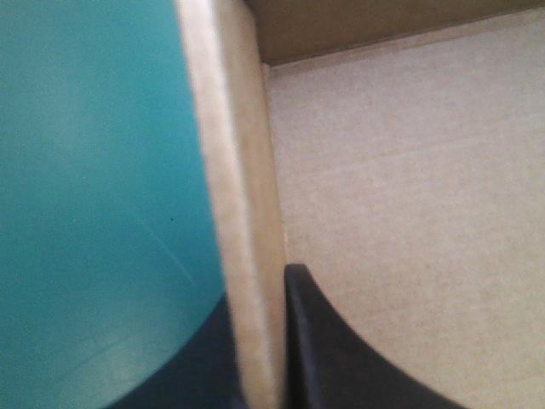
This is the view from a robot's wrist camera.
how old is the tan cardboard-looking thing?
Can't tell from a photo.
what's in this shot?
A close-up of what looks like the edge of an open cardboard box on a teal surface, with dark gripper tips at the bottom straddling its wall.
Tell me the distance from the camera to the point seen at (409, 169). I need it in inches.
6.1 inches
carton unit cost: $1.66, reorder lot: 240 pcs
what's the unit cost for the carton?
The carton's unit cost is $1.66.
